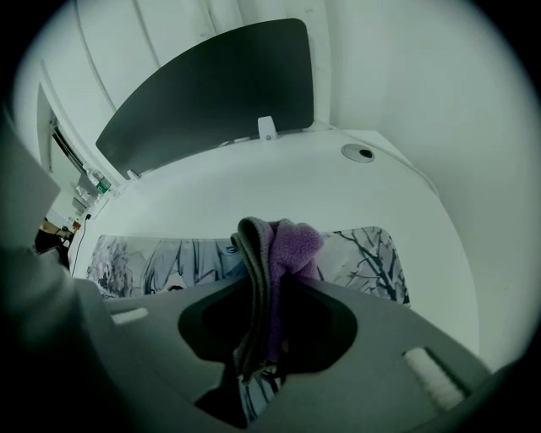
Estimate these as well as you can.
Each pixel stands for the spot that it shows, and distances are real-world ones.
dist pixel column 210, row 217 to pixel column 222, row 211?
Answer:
approx. 2.2 centimetres
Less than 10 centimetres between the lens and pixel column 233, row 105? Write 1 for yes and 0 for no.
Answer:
0
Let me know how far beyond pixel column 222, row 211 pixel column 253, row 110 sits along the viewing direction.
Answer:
approx. 5.4 centimetres
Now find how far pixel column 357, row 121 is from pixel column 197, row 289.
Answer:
approx. 47.9 centimetres
